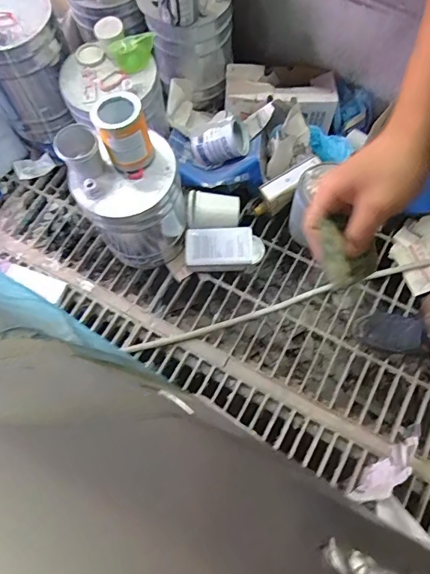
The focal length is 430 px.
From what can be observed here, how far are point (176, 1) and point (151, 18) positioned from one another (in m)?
0.111

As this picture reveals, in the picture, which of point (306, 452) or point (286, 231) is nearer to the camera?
point (306, 452)

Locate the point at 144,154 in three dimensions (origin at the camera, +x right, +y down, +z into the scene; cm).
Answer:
(-15.6, -29.1, 93.8)

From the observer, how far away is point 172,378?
1144 mm

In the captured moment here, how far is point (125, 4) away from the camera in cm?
115.4

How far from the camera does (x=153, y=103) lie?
1074 millimetres

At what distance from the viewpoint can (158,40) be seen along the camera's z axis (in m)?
1.139

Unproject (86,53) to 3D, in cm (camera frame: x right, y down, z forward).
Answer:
(-32.0, -58.2, 106.4)

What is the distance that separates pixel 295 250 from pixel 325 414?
456 mm

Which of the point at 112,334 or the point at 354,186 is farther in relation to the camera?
the point at 112,334

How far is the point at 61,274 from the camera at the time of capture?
1.214 metres

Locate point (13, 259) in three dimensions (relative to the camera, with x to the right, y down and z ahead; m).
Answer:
(-0.588, -0.080, 1.242)

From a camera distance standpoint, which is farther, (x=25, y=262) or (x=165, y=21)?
(x=25, y=262)

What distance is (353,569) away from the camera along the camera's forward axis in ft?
0.720

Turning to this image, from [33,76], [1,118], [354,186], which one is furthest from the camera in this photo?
[1,118]

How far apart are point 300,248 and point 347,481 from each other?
0.618m

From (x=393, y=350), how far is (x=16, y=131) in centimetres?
122.1

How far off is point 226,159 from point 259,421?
28.47 inches

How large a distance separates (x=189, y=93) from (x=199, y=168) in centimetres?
25.2

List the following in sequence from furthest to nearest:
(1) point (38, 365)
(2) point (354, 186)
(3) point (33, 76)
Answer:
(3) point (33, 76) > (2) point (354, 186) > (1) point (38, 365)

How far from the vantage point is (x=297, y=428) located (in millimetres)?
1082

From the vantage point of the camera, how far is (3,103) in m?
1.104

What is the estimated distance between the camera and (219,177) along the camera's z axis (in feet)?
3.864
